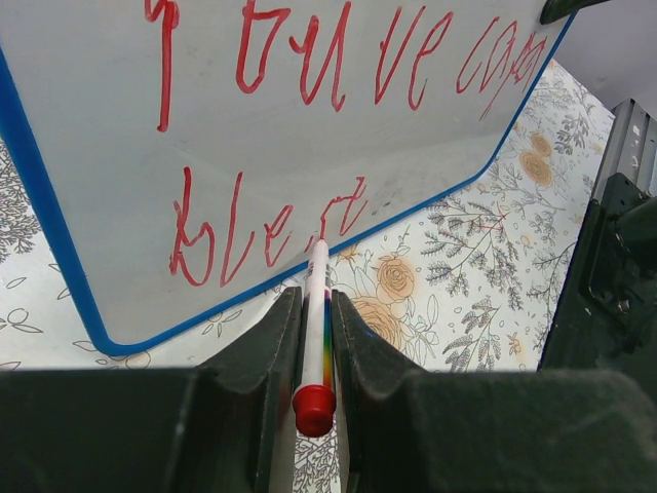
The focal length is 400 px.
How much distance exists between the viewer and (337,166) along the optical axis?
0.586ft

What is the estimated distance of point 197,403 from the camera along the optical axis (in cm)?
3.3

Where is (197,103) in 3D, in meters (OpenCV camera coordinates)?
(-0.034, -0.041, 0.112)

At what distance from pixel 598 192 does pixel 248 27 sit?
0.425 metres

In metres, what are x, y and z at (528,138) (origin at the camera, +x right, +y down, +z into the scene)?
(0.206, -0.111, 0.396)

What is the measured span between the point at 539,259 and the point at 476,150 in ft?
0.353

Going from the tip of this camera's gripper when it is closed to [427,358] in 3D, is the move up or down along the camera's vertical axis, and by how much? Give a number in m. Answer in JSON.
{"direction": "down", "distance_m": 0.045}

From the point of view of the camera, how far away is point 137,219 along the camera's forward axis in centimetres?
12.5

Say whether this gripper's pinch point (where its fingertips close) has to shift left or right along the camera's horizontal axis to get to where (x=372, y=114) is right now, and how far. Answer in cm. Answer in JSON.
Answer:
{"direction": "right", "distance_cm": 2.3}

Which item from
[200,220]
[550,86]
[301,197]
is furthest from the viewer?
[550,86]

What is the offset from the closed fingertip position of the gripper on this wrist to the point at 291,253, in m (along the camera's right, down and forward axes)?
(-0.013, -0.017, 0.051)

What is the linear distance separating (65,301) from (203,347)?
6.2 cm

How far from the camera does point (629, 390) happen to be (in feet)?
0.108

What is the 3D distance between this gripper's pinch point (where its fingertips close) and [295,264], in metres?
0.064

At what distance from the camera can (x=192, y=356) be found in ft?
0.601

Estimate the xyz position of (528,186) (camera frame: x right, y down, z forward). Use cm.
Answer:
(18.6, -5.7, 35.7)

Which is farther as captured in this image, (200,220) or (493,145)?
(493,145)

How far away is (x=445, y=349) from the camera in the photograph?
0.796 ft

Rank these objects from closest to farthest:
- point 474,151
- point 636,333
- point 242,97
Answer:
1. point 242,97
2. point 474,151
3. point 636,333

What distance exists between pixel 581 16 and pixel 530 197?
0.340 m

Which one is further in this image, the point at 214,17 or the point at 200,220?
the point at 200,220

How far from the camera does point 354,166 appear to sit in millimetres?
189

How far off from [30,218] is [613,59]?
67.2cm

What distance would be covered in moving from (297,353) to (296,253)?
0.336ft

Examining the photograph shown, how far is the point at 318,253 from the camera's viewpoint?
0.602ft

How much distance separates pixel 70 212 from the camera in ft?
0.357
